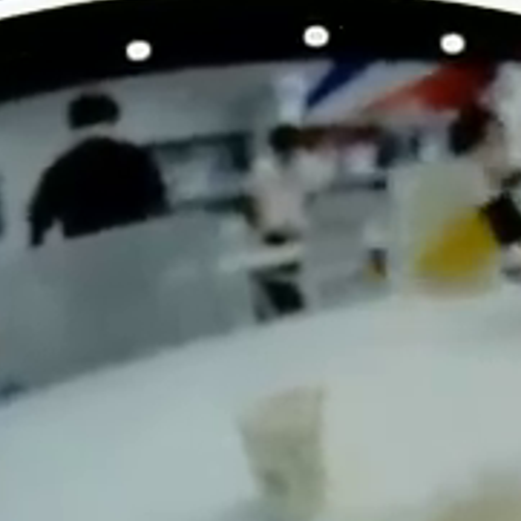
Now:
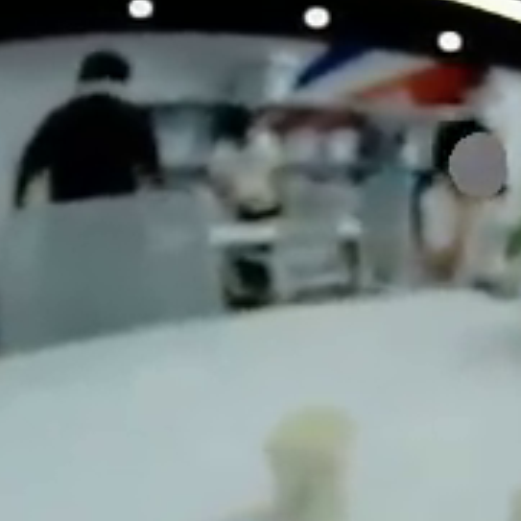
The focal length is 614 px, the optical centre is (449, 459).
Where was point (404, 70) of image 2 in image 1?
[412, 77]
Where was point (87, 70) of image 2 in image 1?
[77, 116]
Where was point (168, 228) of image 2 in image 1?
[172, 252]
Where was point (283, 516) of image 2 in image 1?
[269, 502]
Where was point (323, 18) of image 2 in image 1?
[322, 37]
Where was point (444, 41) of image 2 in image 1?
[447, 44]
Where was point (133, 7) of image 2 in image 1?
[131, 50]
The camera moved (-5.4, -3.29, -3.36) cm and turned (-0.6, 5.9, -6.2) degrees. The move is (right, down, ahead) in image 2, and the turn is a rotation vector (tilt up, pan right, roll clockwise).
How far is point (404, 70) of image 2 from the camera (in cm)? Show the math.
Match in image 1: (412, 77)
Lens distortion: too large to triangulate
Depth by eye ≈ 519.8 cm
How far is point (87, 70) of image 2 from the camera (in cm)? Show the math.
Match in image 1: (77, 116)
Lens distortion: too large to triangulate
Depth by eye ≈ 165.1 cm
